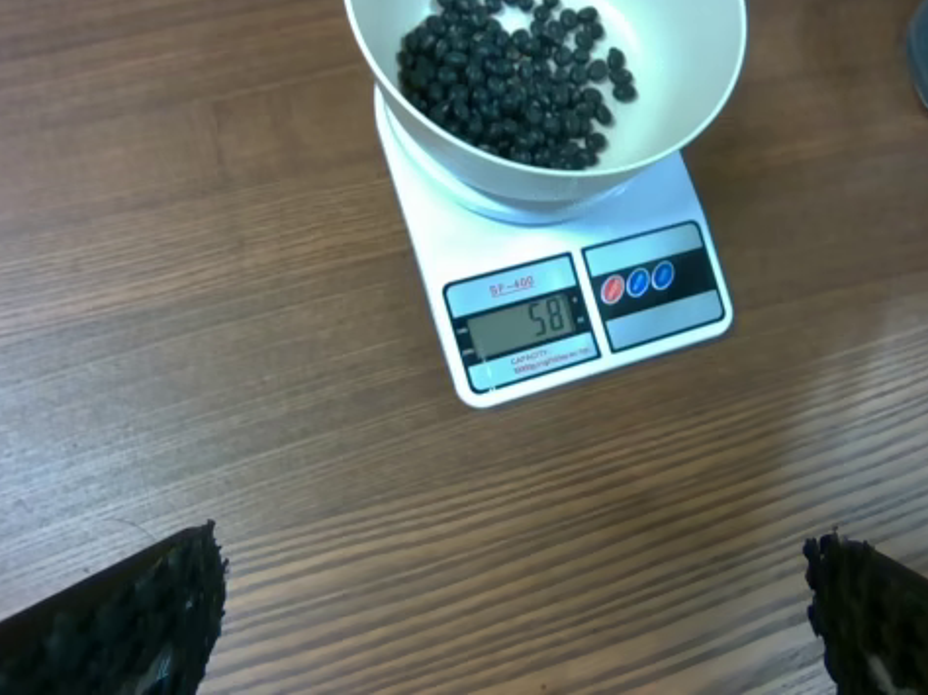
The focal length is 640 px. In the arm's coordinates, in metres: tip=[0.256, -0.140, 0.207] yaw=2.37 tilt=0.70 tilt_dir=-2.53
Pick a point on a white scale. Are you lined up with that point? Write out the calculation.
White scale: at (570, 302)
Spot straight below the gripper: (457, 514)
Gap right in the picture ≈ 0.052 m
Gap up in the picture ≈ 0.103 m
Picture right, in the arm's axes = (cos(yaw), sin(yaw)) = (cos(2.37), sin(2.37)) = (-0.717, 0.697)
Picture up, in the arm's axes = (-sin(yaw), cos(yaw)) = (-0.697, -0.717)
Move = gap right × picture right + gap up × picture up = 0.052 × (-0.717, 0.697) + 0.103 × (-0.697, -0.717) = (-0.109, -0.038) m
Goal = tip + move = (0.256, -0.140) + (-0.109, -0.038) = (0.147, -0.178) m
Distance to move = √((-0.109)² + (-0.038)²) = 0.115 m
Lined up (within 0.02 m)? 0.115 ≥ 0.02, so no
